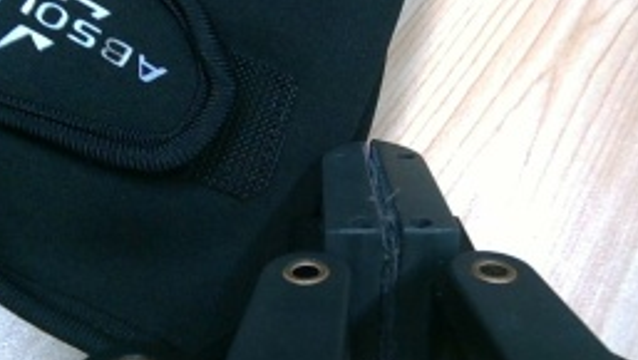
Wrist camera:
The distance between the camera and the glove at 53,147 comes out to 0.092 m.
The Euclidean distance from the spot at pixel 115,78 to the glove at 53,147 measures 0.016 m.
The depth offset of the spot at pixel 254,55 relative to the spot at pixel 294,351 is 0.038 m.
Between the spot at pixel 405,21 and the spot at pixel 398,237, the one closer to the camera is the spot at pixel 398,237.
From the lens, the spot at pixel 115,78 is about 0.095 m away.
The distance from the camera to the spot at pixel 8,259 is 0.082 m.
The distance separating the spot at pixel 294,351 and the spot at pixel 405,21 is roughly 0.101 m.
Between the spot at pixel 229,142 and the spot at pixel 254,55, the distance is 0.017 m.
